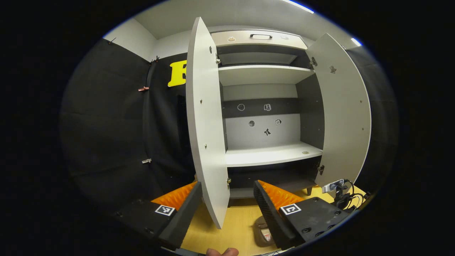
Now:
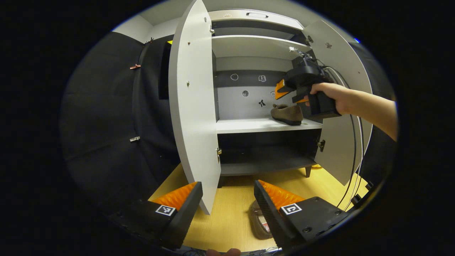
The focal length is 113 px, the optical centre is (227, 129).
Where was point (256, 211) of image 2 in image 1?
[259, 226]
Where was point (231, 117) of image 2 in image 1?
[239, 148]
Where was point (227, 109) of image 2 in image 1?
[235, 140]
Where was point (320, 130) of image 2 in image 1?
[321, 156]
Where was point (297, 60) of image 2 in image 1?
[301, 84]
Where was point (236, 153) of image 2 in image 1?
[243, 178]
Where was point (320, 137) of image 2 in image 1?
[320, 162]
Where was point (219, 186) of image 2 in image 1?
[228, 206]
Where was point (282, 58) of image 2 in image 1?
[286, 83]
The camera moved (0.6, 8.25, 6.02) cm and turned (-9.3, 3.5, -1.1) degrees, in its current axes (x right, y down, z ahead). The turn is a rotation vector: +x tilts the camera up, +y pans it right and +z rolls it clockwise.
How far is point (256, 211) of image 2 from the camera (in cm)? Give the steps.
Same point in image 1: (259, 226)
Lens distortion: too large to triangulate
Depth by eye ≈ 30.9 cm
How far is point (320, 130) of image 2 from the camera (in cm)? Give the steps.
Same point in image 1: (321, 156)
Lens distortion: too large to triangulate
Depth by eye ≈ 38.3 cm
